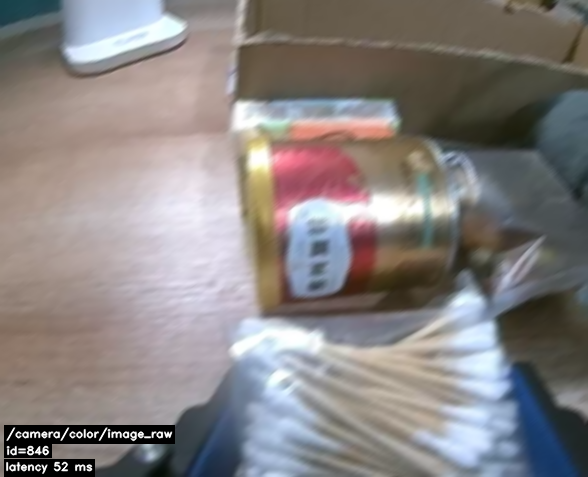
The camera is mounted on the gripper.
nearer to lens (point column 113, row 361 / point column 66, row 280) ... Point column 113, row 361.
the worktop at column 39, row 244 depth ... 0.17 metres.
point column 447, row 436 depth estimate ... 0.09 metres.
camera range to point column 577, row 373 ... 0.13 metres.
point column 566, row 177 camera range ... 0.14 metres.
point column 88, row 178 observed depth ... 0.20 metres.
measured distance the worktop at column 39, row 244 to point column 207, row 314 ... 0.09 metres.
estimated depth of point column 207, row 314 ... 0.15 metres.
